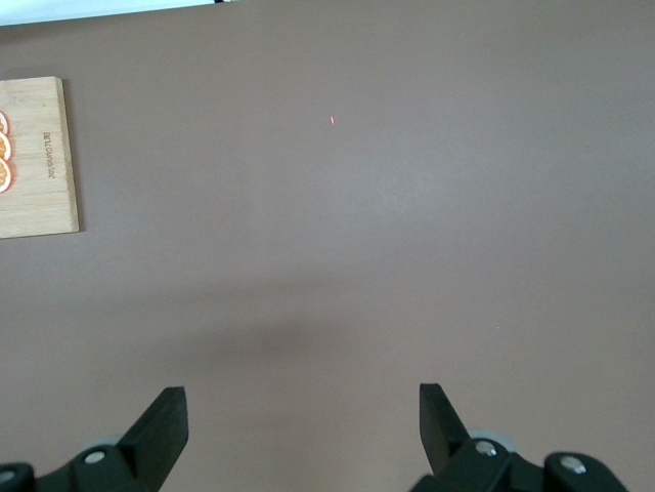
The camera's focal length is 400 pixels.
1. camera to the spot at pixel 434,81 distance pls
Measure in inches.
Around 24.0 inches
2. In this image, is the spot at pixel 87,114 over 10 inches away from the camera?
Yep
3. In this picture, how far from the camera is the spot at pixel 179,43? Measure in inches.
Around 24.3 inches
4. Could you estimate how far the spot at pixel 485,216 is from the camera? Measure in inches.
Around 24.5 inches
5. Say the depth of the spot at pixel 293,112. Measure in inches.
Around 24.4 inches
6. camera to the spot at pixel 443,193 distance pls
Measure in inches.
Around 24.4 inches
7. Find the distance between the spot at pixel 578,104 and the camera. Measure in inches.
Around 23.9 inches
